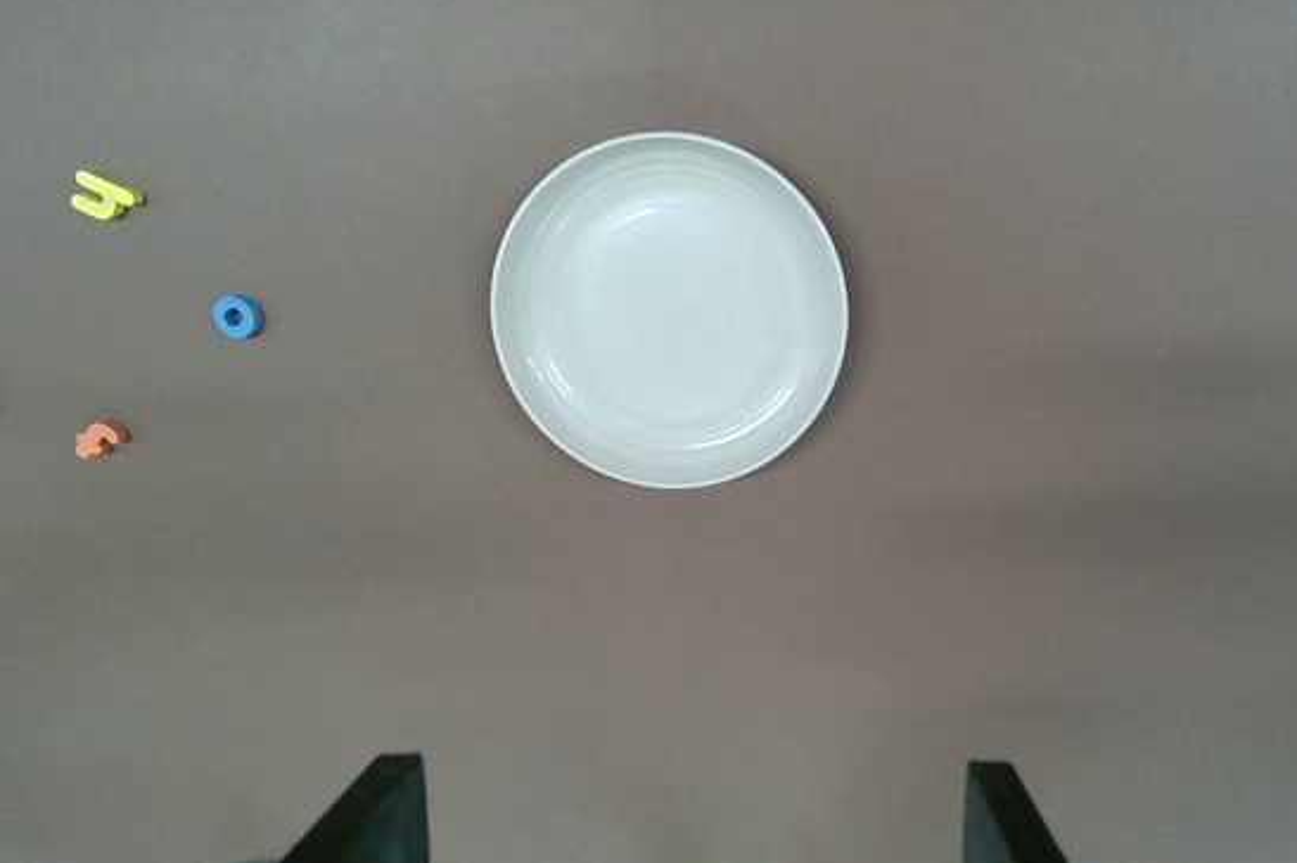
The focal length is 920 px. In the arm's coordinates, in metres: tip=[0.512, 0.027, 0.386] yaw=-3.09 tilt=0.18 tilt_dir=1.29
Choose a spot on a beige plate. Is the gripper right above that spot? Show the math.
Beige plate: at (669, 311)
Where the gripper would land: (778, 361)
Error right in the image: about -0.062 m
Error up in the image: about 0.029 m
Image right, in the arm's axes = (cos(yaw), sin(yaw)) = (cos(-3.09), sin(-3.09)) = (-0.999, -0.052)
Image up, in the arm's axes = (-sin(yaw), cos(yaw)) = (0.052, -0.999)
Move = error right * image right + error up * image up = -0.062 * (-0.999, -0.052) + 0.029 * (0.052, -0.999) = (0.063, -0.026) m
Goal = tip + move = (0.512, 0.027) + (0.063, -0.026) = (0.575, 0.001) m
Distance to move = sqrt(0.063^2 + (-0.026)^2) = 0.068 m
Lined up (within 0.02 m)? 0.068 >= 0.02, so no
